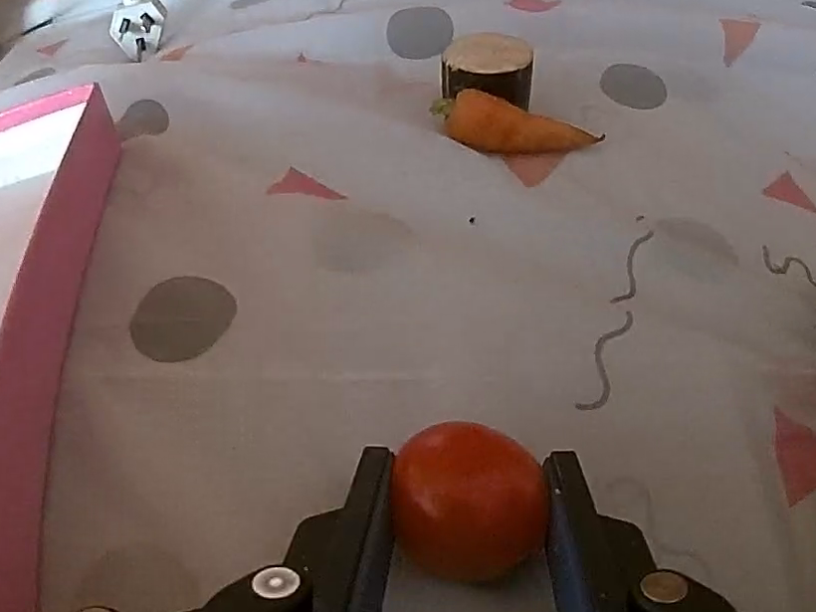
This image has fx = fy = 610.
Operator: Does the round red tomato surpass 6cm in width?
a. No b. Yes
Robot: a.
Operator: Estimate how far from the lens the pink-rimmed shallow box is.
a. 22.4cm b. 40.9cm c. 12.3cm
Robot: c.
Operator: How far does the camera sit from the round red tomato?
a. 19.2cm b. 36.3cm c. 5.3cm d. 10.1cm
Robot: d.
